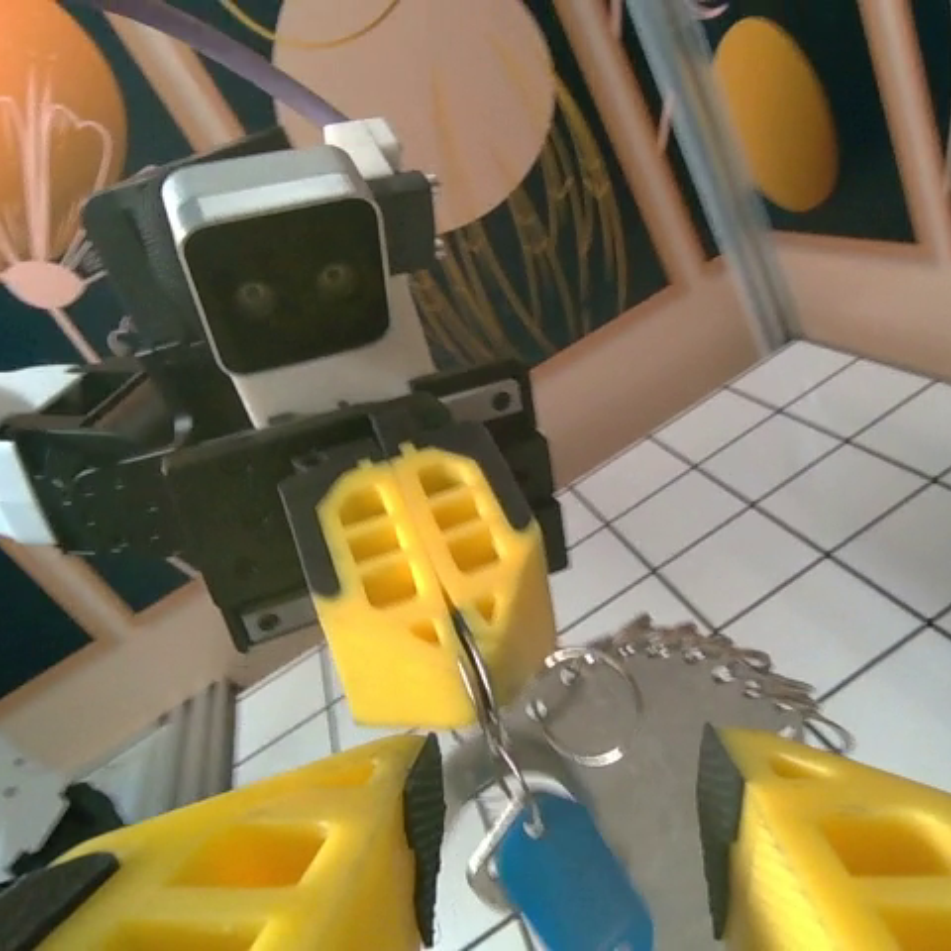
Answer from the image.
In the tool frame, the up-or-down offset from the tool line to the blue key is 5.5 cm down.
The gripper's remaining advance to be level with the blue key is 2.7 cm.
